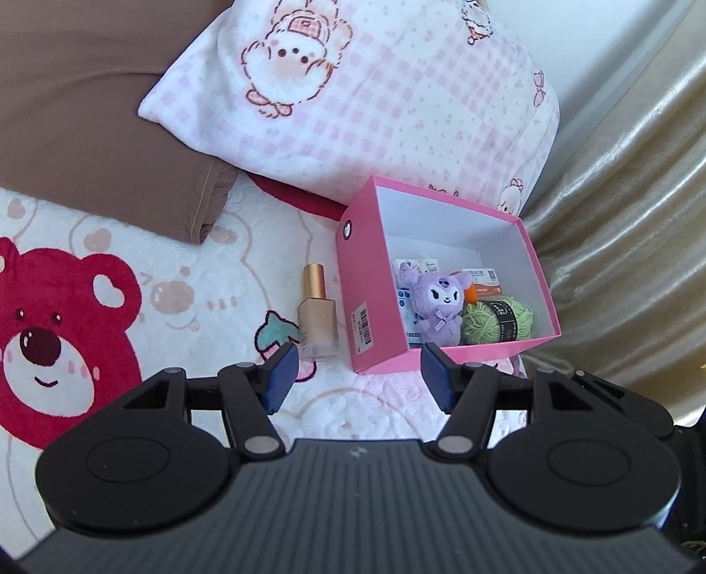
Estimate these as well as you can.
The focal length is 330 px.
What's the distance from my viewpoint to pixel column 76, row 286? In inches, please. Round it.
Close to 10 in.
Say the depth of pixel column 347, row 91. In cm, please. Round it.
It's 33 cm away.
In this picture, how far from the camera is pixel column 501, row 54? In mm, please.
Maybe 394 mm.
